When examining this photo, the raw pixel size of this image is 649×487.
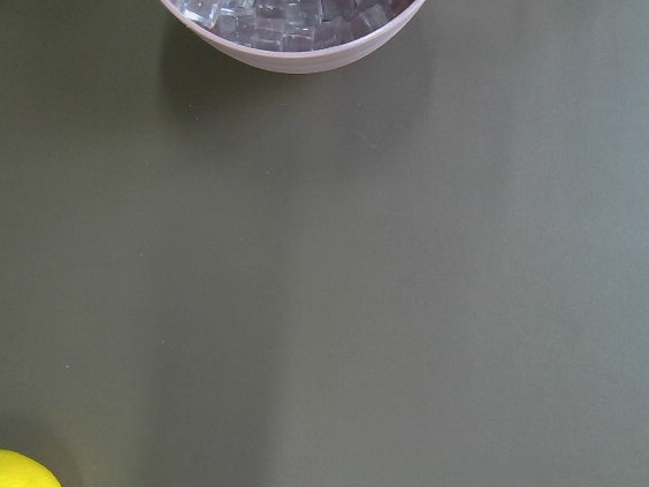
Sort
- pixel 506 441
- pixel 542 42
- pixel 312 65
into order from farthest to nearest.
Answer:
pixel 542 42
pixel 506 441
pixel 312 65

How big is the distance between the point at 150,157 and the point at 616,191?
13.28 inches

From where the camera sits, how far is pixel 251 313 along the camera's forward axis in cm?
38.0

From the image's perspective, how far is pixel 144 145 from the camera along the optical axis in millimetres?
393

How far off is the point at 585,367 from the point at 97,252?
1.165ft

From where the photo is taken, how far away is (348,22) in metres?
0.337

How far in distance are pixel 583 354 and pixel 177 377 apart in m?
0.284

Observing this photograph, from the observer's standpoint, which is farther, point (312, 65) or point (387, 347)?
point (387, 347)

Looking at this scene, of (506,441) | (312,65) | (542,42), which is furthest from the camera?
(542,42)

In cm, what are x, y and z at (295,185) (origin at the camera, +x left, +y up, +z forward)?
(2.1, 4.2, 38.7)

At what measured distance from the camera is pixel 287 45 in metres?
0.343

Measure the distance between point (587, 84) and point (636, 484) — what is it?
280mm

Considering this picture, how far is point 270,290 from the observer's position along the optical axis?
38.1cm

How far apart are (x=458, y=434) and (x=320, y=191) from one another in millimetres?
195

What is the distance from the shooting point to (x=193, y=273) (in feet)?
1.258

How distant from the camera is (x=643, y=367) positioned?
0.367 metres

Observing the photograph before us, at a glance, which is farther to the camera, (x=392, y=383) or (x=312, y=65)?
(x=392, y=383)

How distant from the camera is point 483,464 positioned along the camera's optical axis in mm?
365

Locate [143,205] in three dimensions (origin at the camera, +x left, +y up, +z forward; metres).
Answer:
(0.133, 0.028, 0.389)

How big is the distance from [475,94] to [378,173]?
0.092m

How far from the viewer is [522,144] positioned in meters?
0.384

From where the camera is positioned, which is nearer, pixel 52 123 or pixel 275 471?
pixel 275 471

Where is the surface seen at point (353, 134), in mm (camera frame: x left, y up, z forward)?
(-21, 80, 389)
